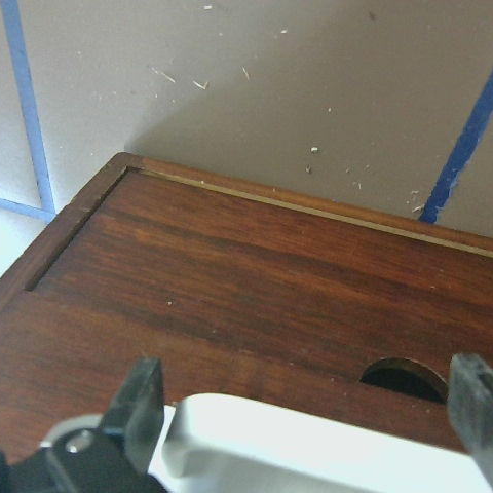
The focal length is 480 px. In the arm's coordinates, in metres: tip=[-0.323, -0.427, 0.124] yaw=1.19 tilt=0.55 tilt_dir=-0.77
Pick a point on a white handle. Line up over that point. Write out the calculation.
White handle: at (314, 443)
Spot straight below the gripper: (306, 361)
Offset right in the picture: about 0.007 m
Offset up in the picture: about -0.006 m
Picture right, in the arm's axes = (cos(yaw), sin(yaw)) = (cos(1.19), sin(1.19)) = (0.372, 0.928)
Picture up, in the arm's axes = (-sin(yaw), cos(yaw)) = (-0.928, 0.372)
Move = offset right * picture right + offset up * picture up = 0.007 * (0.372, 0.928) + (-0.006) * (-0.928, 0.372) = (0.008, 0.004) m
Target = tip + move = (-0.323, -0.427) + (0.008, 0.004) = (-0.315, -0.423) m
Distance to move = sqrt(0.008^2 + 0.004^2) = 0.009 m
Lined up before the move (within 0.02 m)? 0.009 < 0.02, so yes
